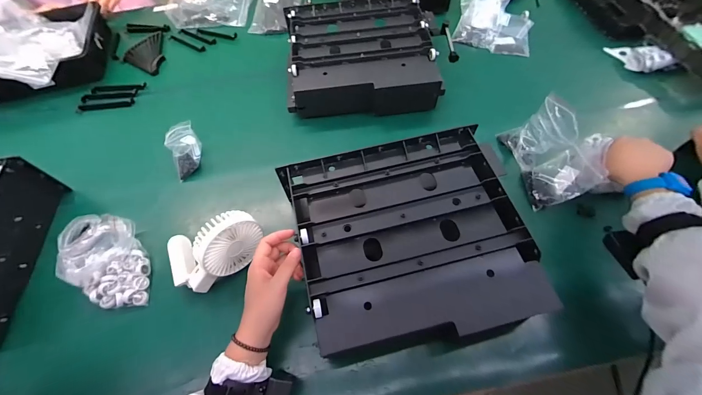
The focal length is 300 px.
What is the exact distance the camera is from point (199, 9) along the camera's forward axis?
3.261 feet

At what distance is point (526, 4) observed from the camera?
3.116ft

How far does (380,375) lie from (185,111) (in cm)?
77.0

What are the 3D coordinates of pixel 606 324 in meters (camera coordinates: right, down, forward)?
(0.440, 0.219, 0.512)

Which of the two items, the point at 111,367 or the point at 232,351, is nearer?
the point at 232,351

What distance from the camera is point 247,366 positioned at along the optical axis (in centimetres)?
36.7

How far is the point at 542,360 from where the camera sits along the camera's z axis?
0.41m

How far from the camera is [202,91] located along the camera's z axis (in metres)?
0.84

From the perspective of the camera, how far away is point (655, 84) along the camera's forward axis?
769 millimetres

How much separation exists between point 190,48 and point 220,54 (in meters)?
0.09

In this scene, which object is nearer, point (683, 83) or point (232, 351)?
point (232, 351)

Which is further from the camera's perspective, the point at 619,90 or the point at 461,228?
the point at 619,90

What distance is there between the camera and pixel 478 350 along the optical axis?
1.473 feet

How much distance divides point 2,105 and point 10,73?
23.6 cm

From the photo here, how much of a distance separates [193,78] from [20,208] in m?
0.50

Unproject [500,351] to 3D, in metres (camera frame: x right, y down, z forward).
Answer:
(0.217, 0.224, 0.432)

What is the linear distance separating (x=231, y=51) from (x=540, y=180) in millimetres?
905

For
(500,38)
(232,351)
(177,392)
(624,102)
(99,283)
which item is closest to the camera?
(232,351)

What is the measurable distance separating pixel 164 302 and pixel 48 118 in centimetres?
67.3

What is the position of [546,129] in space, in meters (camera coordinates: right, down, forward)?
(0.367, -0.128, 0.557)

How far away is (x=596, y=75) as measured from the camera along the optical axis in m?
0.75

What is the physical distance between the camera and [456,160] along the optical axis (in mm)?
498

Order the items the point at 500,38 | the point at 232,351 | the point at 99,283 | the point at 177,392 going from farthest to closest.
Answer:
the point at 500,38, the point at 99,283, the point at 177,392, the point at 232,351
